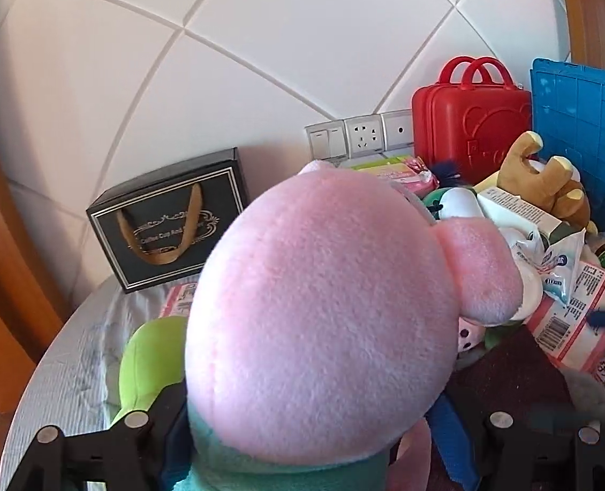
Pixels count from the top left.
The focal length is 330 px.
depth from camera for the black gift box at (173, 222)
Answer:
0.515 m
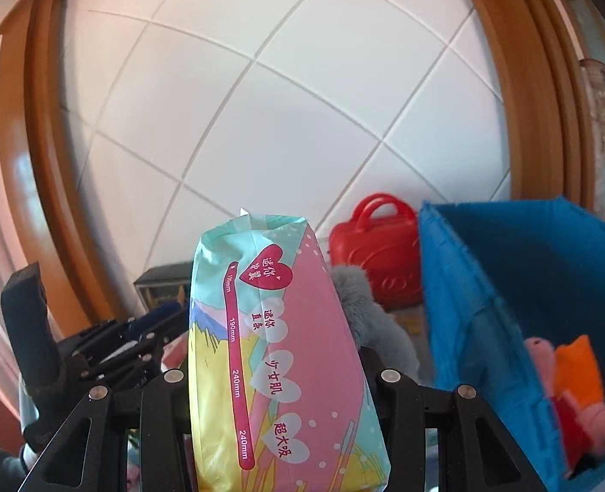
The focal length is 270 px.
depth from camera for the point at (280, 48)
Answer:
0.592 m
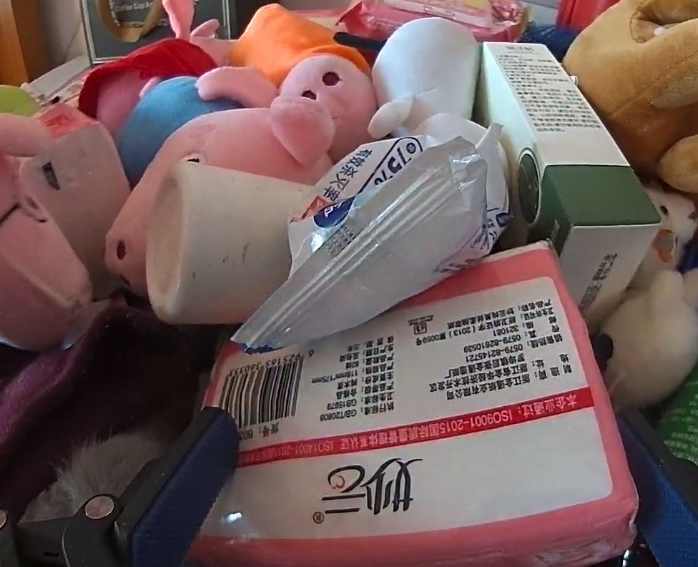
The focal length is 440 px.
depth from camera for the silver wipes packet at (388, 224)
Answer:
0.099 m
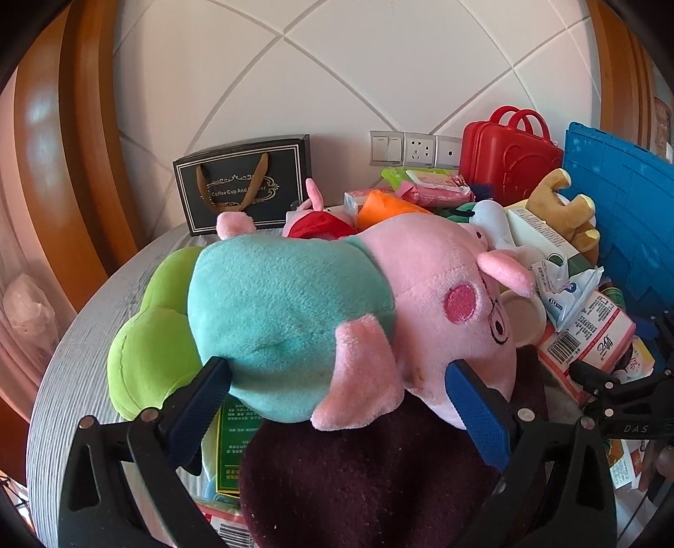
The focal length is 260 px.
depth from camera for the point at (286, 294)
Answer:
0.099 m
